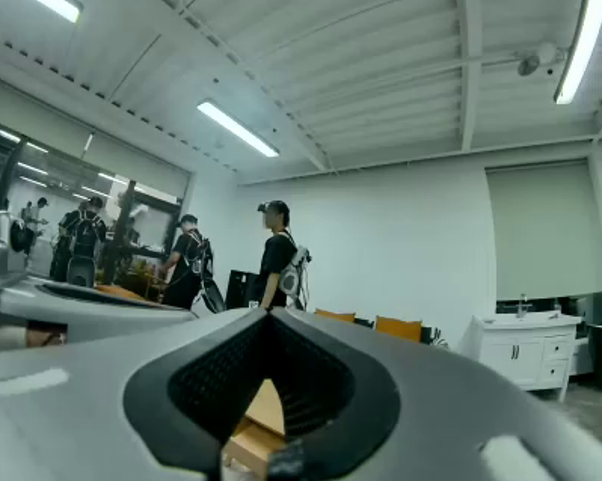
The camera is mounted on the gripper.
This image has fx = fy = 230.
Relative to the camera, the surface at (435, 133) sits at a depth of 2.34 meters.
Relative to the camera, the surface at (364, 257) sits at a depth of 2.91 meters.
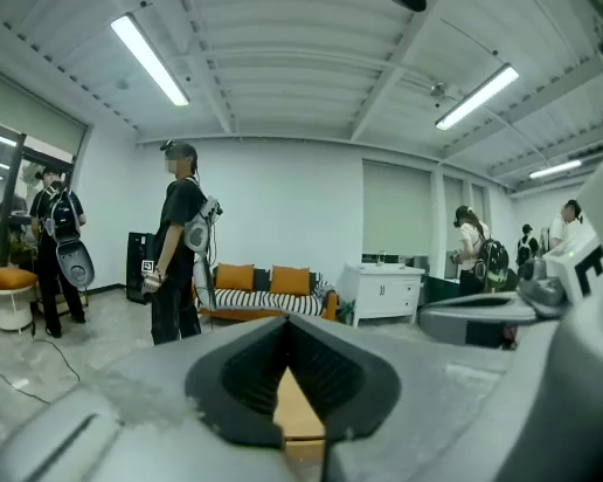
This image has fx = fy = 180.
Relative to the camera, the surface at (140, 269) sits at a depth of 1.89 meters.
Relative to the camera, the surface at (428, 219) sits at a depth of 2.81 meters.
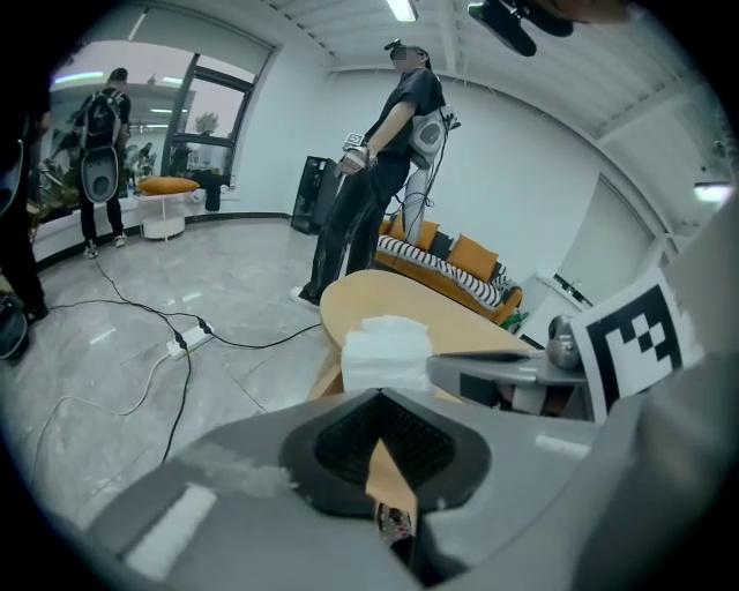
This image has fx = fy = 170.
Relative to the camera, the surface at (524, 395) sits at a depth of 0.08 meters.
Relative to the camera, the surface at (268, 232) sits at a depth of 1.87 meters.
